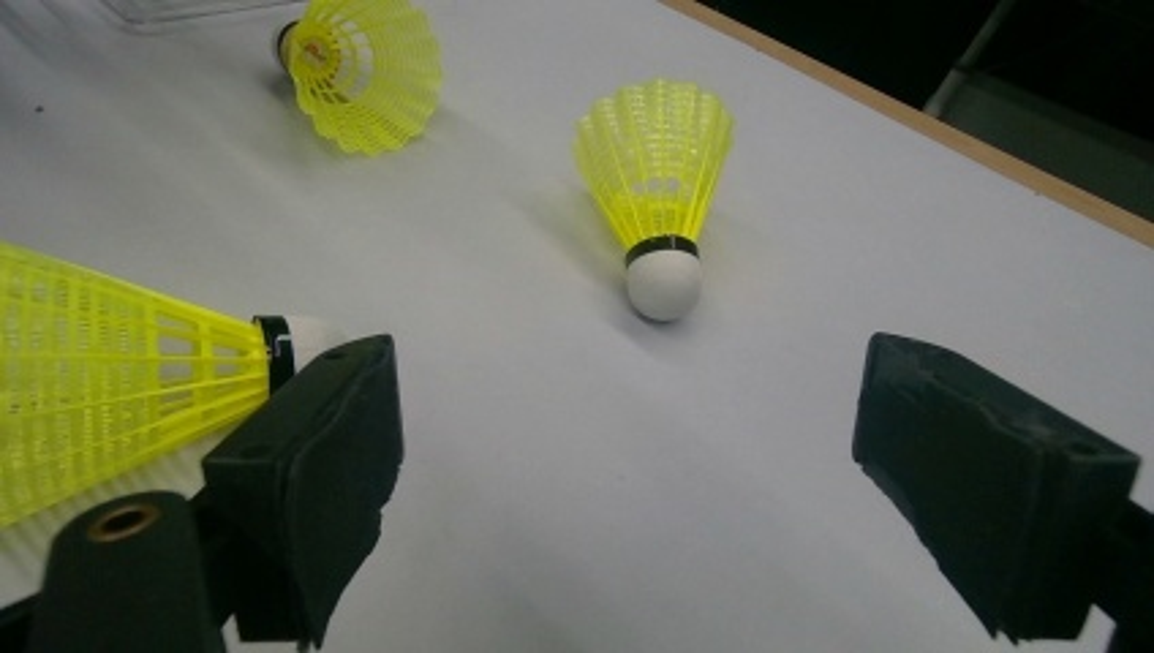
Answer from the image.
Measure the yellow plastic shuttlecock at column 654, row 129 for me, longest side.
0.070 m.
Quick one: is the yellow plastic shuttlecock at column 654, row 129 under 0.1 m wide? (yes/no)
Yes.
